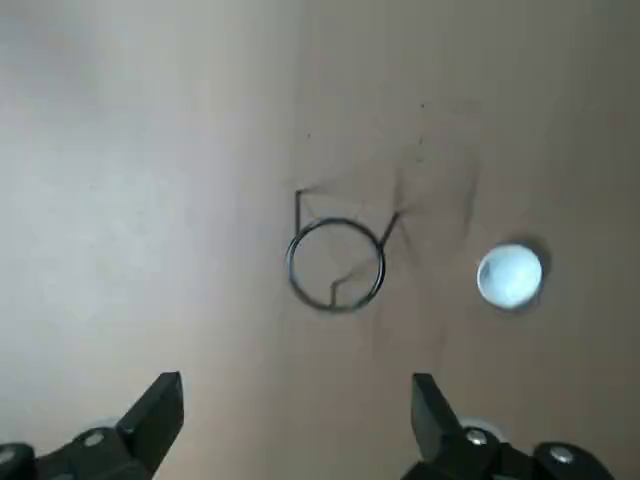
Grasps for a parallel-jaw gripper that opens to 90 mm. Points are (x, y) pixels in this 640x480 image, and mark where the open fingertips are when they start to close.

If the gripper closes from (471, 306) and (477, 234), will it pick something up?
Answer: No

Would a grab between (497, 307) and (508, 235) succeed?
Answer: Yes

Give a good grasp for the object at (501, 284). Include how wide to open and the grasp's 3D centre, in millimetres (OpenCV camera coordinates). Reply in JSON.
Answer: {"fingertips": [[474, 299], [535, 243]], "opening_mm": 89, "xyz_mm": [202, 33, 425]}

